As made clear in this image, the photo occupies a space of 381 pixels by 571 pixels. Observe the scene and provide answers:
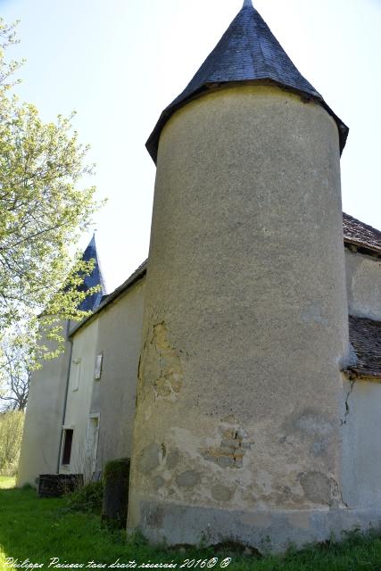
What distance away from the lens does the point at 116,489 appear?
8.19 m

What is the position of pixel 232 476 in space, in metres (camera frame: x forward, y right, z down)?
(6.30, 0.55, 2.49)

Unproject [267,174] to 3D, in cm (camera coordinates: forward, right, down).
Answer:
(758, 120, -174)

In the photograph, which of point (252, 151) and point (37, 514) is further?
point (37, 514)

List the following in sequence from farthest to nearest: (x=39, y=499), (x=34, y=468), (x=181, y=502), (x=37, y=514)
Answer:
1. (x=34, y=468)
2. (x=39, y=499)
3. (x=37, y=514)
4. (x=181, y=502)

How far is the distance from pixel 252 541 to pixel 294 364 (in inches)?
90.7

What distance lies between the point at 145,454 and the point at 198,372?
59.6 inches

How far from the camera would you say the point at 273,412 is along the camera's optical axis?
21.3ft

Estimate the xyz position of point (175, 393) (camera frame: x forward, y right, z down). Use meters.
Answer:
(7.05, -0.22, 1.56)

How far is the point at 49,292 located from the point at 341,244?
7806 millimetres

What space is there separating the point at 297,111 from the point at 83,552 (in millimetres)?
7421

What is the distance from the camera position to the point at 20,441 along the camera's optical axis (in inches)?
1100

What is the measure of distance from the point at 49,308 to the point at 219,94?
7.42 meters

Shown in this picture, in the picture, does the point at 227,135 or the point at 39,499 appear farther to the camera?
the point at 39,499

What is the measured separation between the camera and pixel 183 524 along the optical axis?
20.9 ft

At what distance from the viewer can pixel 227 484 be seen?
20.6 feet

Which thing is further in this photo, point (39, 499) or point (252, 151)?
point (39, 499)

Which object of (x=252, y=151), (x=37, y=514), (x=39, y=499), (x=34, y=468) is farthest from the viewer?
(x=34, y=468)

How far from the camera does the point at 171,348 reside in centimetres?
735

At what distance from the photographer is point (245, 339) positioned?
6.80 m

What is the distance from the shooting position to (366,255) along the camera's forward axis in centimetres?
1096

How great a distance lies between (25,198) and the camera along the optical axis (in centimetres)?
1194

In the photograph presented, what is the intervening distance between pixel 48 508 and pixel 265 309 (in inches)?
296
